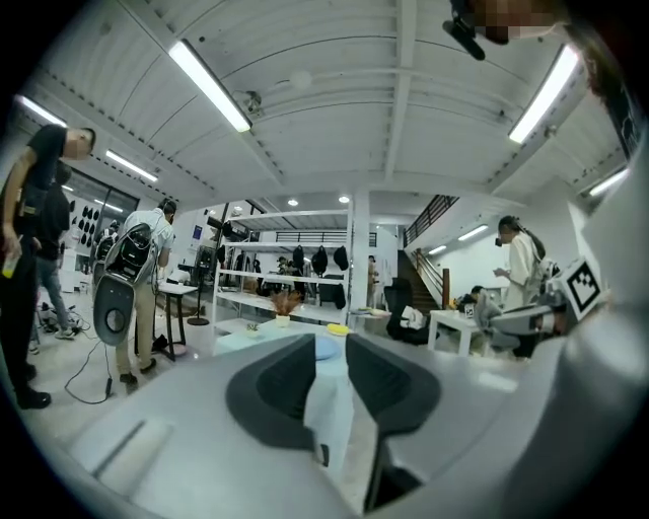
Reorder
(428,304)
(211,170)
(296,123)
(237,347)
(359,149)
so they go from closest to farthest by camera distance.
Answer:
(237,347)
(296,123)
(359,149)
(211,170)
(428,304)

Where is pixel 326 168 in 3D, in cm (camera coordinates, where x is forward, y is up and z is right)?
(252.2, 161.1, -5.7)

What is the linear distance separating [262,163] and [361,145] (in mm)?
1589

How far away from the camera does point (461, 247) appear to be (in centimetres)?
416.3

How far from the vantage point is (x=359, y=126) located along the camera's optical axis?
160.4 centimetres

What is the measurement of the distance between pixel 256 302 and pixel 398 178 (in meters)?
2.97

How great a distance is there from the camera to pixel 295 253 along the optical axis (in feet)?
5.78

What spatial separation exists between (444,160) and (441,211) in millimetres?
2724

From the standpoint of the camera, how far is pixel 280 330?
0.91 m

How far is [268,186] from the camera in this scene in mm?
2915

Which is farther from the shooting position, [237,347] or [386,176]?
[386,176]

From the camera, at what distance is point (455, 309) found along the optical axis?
1.18 meters

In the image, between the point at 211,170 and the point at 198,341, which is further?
the point at 211,170

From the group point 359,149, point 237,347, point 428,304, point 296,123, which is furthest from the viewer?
point 428,304

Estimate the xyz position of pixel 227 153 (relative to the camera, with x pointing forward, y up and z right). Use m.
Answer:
(2.041, 1.808, -1.757)

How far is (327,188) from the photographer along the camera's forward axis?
103.32 inches

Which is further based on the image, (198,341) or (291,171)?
(291,171)

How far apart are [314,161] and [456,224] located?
14.953 ft

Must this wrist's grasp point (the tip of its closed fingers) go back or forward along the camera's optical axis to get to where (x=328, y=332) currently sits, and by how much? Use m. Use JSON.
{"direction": "forward", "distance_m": 0.863}

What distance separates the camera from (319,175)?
2.66 metres

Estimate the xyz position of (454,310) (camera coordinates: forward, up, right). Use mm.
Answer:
(1282, -557, 1316)

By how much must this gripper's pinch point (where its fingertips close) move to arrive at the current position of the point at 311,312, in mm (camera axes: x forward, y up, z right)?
(1690, -624, -221)

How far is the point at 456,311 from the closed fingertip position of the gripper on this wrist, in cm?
182.0

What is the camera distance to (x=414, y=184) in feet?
7.45

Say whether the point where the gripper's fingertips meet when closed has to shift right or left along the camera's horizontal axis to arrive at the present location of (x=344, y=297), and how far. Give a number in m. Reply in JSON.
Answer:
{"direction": "right", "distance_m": 0.155}

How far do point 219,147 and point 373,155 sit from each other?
100.38 inches

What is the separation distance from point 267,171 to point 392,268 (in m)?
3.83
